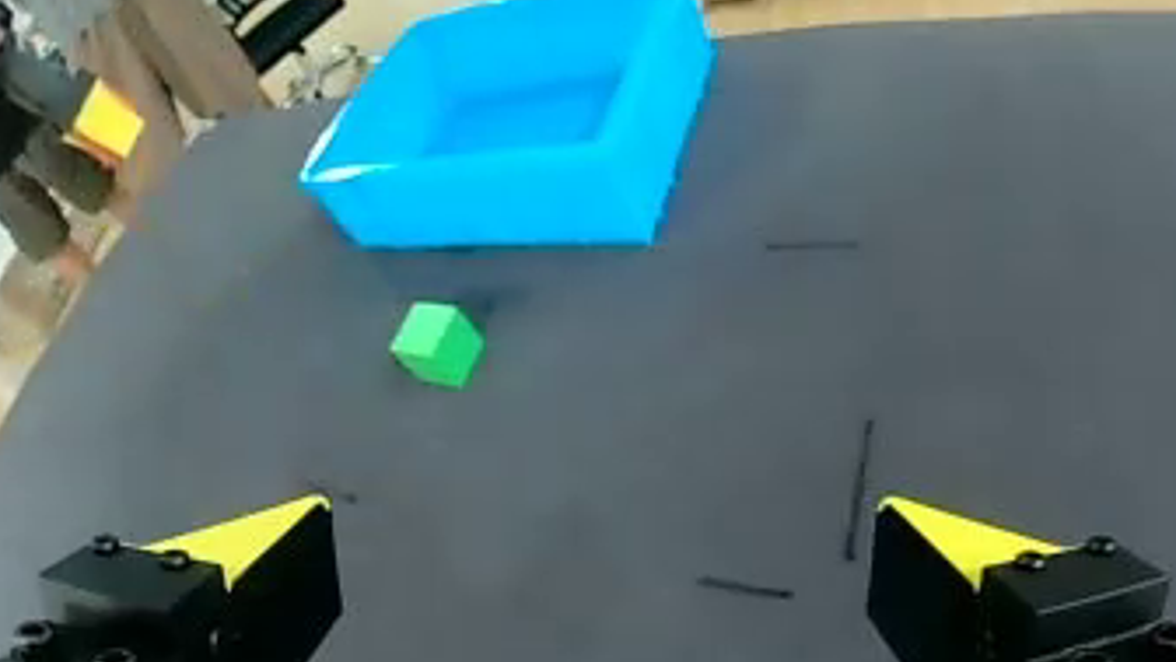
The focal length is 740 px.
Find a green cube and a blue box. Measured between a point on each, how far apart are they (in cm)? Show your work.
Green cube: pixel (435, 345), depth ≈ 35.8 cm
Blue box: pixel (512, 159), depth ≈ 35.8 cm
Gap in the image plane ≈ 9.9 cm
Depth gap = 35.8 - 35.8 = 0.0 cm
Distance = √(gap in the image plane² + depth gap²) = √(9.9² + 0.0²) = 9.9 cm
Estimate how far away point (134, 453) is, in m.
0.443
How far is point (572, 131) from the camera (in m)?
0.476
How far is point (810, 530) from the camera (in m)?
0.258
